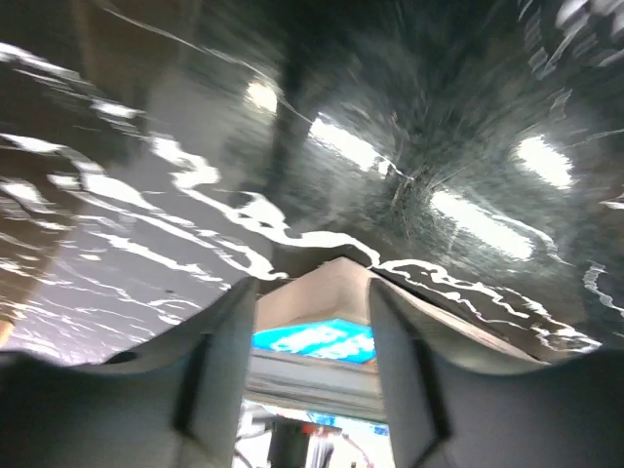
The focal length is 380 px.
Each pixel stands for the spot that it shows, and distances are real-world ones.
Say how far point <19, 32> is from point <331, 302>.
about 5.1 in
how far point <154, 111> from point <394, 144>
about 2.9 in
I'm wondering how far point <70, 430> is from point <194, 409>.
about 1.3 in
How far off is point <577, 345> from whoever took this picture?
about 8.1 in
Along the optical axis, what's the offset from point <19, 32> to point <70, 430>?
about -2.2 in
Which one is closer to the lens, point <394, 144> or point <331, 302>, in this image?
point <394, 144>
